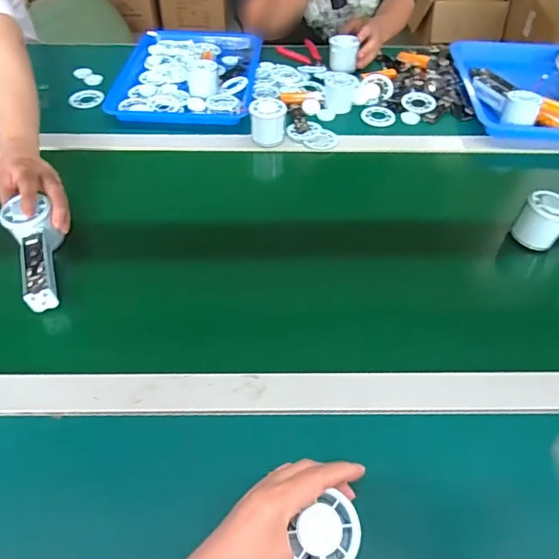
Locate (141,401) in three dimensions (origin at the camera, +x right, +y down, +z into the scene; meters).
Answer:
(-0.133, 0.116, 0.439)

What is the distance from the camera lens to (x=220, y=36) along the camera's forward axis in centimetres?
95.5

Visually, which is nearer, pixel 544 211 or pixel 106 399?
pixel 106 399

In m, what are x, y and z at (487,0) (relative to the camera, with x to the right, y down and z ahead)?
(1.088, -1.456, 2.284)

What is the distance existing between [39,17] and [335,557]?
2455 millimetres

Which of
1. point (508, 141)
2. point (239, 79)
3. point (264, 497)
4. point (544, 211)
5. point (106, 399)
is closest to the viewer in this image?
point (264, 497)

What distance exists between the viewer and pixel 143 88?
0.832 m

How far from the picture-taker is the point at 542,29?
2.065m

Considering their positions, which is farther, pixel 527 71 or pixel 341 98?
pixel 527 71

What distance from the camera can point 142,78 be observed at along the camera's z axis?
2.814 feet

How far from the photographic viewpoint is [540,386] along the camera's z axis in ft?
1.519

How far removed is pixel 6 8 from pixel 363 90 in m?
0.644

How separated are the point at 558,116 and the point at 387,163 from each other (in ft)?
0.929

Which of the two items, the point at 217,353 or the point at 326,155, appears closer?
the point at 217,353

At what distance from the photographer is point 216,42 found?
942 millimetres

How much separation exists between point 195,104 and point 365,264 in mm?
431

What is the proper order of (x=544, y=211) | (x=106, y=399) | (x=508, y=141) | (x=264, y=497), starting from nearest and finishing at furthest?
(x=264, y=497) < (x=106, y=399) < (x=544, y=211) < (x=508, y=141)

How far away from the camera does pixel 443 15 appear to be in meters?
2.381

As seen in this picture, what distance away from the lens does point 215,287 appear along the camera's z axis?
1.966 ft

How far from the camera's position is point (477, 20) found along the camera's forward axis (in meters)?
2.343

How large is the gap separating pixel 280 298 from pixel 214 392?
18.9cm

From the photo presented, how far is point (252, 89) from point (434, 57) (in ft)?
1.303

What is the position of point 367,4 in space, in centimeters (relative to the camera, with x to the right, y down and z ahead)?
(21.1, -65.5, 104.4)
